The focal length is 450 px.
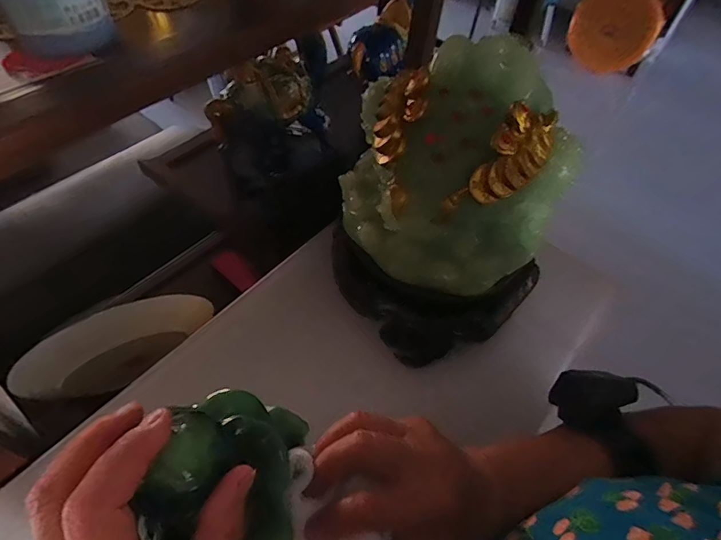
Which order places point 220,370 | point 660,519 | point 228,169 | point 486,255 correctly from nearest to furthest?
point 660,519, point 486,255, point 220,370, point 228,169

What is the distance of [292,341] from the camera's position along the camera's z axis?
522mm

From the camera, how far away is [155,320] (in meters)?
0.597

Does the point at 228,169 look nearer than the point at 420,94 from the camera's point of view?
No

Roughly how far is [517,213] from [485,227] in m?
0.042

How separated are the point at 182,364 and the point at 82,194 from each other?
3.031 ft

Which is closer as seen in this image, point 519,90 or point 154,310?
point 519,90

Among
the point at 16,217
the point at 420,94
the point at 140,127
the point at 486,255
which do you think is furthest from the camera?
the point at 140,127

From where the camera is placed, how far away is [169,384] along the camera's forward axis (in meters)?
0.491

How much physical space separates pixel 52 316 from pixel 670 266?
1.889 metres

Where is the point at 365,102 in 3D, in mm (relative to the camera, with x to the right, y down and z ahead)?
(5, -160, 427)

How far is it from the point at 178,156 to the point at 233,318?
0.966ft

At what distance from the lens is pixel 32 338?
1.326m

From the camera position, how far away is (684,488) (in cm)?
26.2

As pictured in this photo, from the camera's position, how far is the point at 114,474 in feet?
0.544

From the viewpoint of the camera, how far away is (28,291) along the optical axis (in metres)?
1.265

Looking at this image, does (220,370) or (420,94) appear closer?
(420,94)

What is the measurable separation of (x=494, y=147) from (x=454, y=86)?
0.244 ft

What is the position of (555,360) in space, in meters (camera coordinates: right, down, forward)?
(0.221, 0.103, 0.506)

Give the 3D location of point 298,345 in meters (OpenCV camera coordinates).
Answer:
(-0.072, 0.088, 0.521)

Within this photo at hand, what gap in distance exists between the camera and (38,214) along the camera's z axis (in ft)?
3.846

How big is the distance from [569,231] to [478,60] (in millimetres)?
1212

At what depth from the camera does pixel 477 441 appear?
1.576 ft
